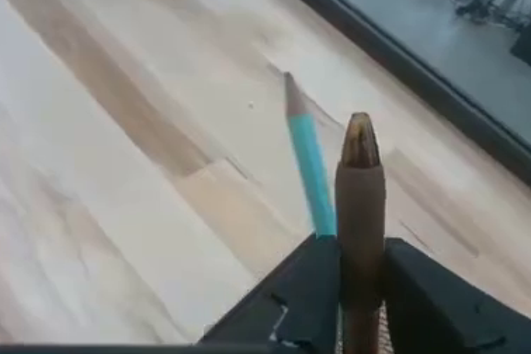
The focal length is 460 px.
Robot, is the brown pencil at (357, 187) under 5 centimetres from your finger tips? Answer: Yes.
